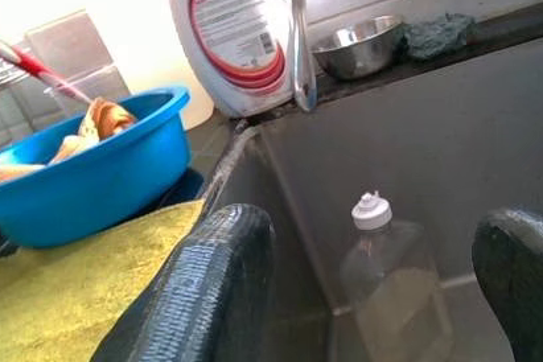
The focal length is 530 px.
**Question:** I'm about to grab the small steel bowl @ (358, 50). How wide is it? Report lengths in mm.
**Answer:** 73mm

